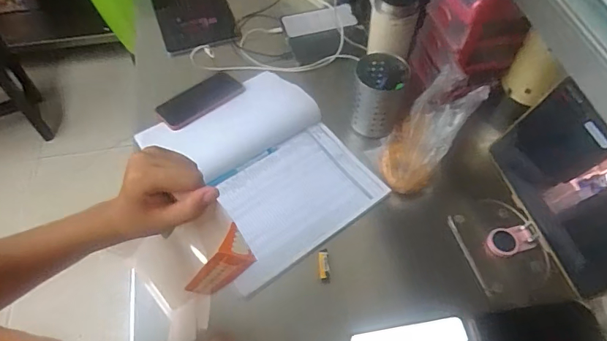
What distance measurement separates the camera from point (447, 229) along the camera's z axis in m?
0.706

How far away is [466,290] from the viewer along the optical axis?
640 mm

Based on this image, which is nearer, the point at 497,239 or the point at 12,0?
the point at 497,239

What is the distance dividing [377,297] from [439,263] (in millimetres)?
115

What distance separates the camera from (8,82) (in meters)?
1.495

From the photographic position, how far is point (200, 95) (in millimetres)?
843

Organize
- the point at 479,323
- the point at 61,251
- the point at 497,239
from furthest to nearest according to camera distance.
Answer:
the point at 497,239 > the point at 479,323 > the point at 61,251

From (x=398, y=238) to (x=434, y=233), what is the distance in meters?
0.063

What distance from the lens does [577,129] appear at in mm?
608

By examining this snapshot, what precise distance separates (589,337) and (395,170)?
1.164 feet

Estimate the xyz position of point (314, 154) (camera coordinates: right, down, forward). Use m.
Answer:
(0.020, -0.029, 0.775)

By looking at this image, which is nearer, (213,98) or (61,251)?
(61,251)

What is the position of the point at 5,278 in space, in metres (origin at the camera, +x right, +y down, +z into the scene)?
(-0.272, 0.098, 0.394)

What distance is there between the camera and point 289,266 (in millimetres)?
653

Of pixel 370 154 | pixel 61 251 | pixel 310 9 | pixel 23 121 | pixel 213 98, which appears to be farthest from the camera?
pixel 23 121

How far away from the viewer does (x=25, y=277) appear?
399 millimetres

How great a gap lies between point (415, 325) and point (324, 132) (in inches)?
14.30

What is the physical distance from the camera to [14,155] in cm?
161.6

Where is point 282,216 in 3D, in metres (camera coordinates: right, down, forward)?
(-0.034, 0.074, 0.702)

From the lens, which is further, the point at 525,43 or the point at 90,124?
the point at 90,124

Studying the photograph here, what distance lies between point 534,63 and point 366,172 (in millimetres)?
342

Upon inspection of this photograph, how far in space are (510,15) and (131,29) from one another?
0.973 meters

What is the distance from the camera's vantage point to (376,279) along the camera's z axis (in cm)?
64.6
